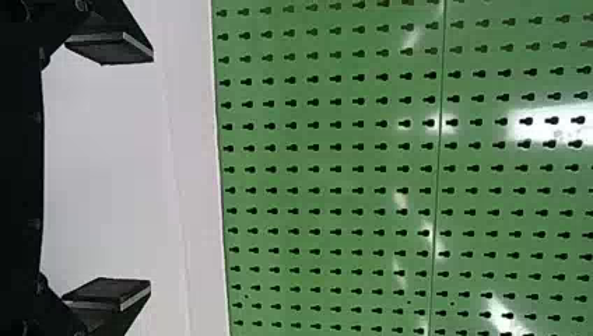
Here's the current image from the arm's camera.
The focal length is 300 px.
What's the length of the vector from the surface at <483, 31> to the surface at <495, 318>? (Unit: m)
Approximately 0.640 meters.
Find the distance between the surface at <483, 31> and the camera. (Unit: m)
Approximately 0.612 meters.
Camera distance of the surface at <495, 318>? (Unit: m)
Approximately 0.696 meters.
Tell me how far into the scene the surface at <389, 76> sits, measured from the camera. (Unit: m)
Approximately 0.644 meters.
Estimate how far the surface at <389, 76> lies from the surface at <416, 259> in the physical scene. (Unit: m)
Approximately 0.419 meters.
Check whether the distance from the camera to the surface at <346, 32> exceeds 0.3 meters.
Yes.
